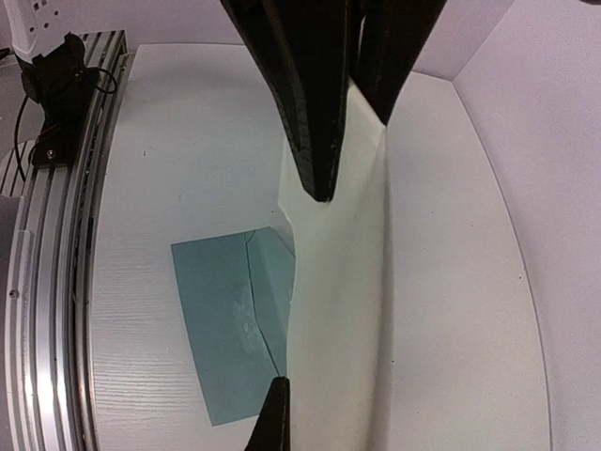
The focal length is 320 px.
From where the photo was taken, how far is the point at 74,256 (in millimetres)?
339

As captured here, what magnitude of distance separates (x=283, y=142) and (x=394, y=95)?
41.6cm

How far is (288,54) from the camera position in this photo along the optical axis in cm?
6.2

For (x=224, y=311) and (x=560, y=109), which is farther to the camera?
(x=560, y=109)

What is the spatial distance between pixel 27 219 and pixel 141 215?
0.548 feet

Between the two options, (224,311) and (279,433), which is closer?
(279,433)

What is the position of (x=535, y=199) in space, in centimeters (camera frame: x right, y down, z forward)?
(46.2, -5.1, 49.8)

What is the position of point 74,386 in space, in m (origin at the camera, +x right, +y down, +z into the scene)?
(-0.253, 0.185, 0.282)

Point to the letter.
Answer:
(338, 311)

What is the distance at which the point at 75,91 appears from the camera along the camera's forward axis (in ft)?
1.18

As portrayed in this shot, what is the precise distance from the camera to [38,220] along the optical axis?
1.092 feet

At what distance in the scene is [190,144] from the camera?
17.31 inches

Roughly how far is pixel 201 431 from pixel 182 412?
31mm

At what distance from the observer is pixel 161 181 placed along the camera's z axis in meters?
0.41

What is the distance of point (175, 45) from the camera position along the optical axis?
51.6 cm

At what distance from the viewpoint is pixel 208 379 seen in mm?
328

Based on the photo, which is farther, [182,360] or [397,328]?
[397,328]

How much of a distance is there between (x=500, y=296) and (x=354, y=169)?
0.52m
